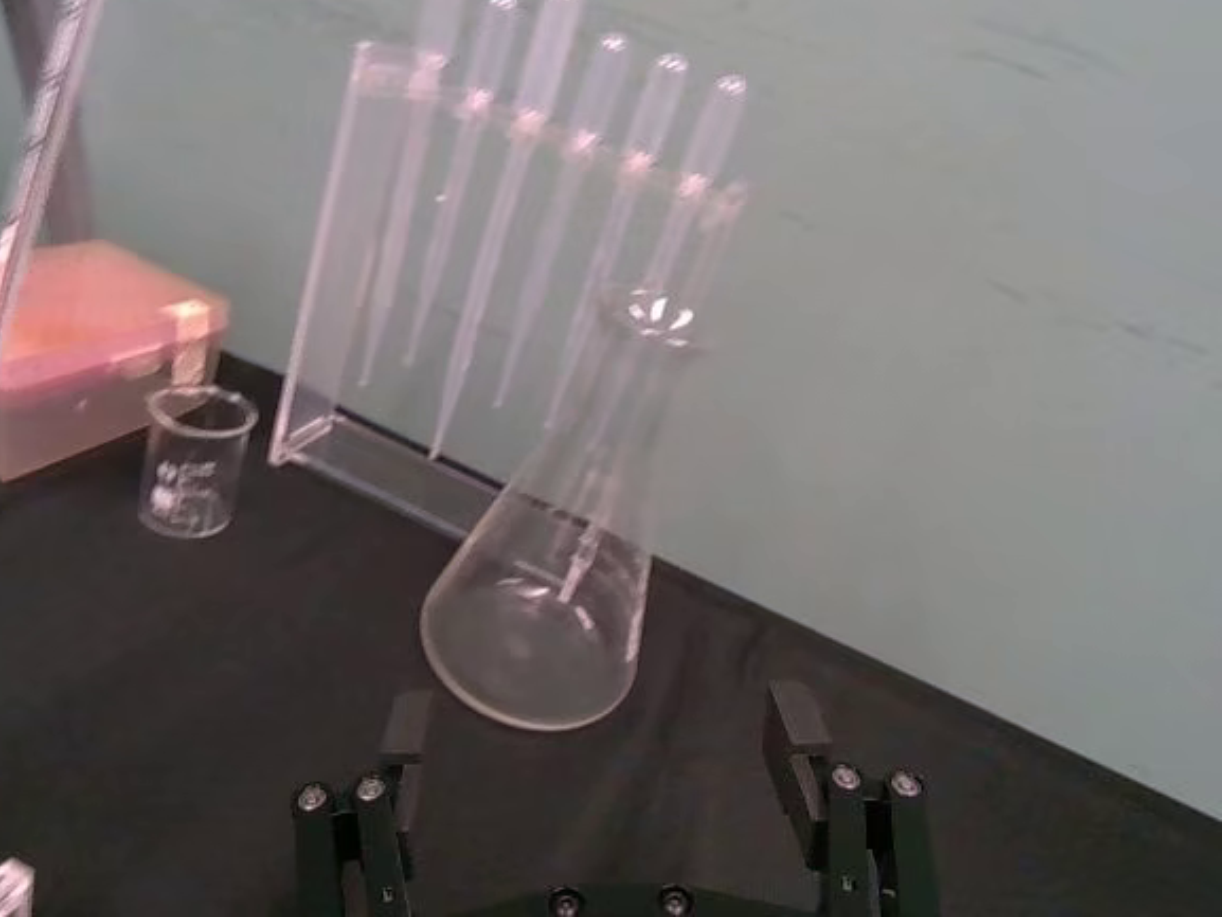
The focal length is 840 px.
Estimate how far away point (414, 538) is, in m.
0.372
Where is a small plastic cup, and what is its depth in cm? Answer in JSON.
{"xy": [202, 424], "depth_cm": 33.6}
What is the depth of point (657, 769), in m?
0.302
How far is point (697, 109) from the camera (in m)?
0.592
